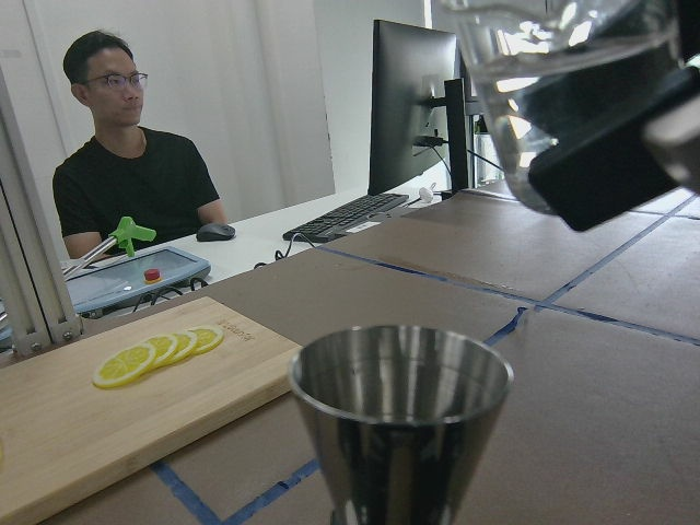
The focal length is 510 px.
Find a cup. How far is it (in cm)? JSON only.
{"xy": [399, 404], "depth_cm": 14.1}
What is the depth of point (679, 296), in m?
0.534
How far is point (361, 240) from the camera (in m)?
0.853
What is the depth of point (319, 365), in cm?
12.9
